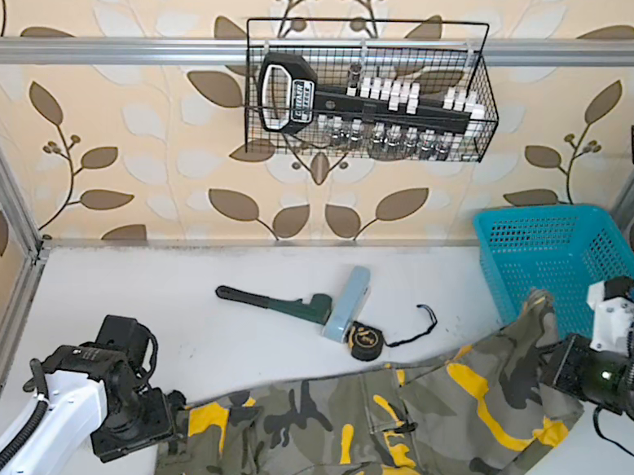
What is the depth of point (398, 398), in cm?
95.8
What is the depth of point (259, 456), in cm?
90.0
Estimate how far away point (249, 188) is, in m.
1.158
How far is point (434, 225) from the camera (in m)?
1.224
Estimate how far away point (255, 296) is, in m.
1.134
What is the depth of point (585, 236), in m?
1.165
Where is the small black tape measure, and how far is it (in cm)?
(364, 342), 103.9 cm
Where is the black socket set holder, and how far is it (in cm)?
(290, 98), 86.6 cm
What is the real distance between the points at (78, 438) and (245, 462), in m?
0.352
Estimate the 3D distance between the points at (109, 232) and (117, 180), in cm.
14.6
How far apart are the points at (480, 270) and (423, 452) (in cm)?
43.2
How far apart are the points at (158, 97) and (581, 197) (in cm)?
82.5
